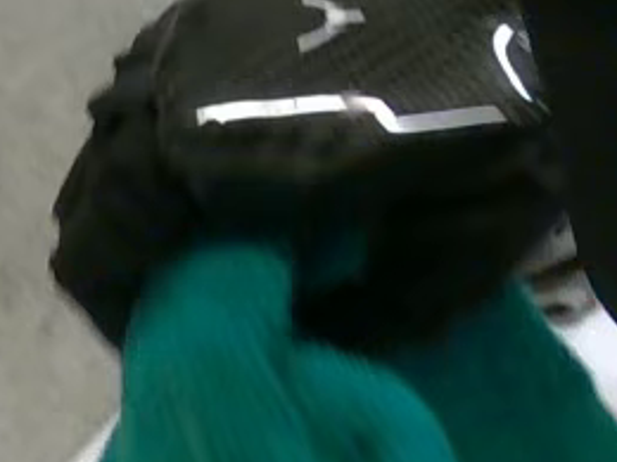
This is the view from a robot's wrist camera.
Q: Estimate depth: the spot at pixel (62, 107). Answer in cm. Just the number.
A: 86.3
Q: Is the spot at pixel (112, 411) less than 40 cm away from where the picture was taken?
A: No
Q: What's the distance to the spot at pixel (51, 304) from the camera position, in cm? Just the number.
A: 79.7
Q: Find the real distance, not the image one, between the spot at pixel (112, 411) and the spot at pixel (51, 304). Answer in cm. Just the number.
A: 11.5
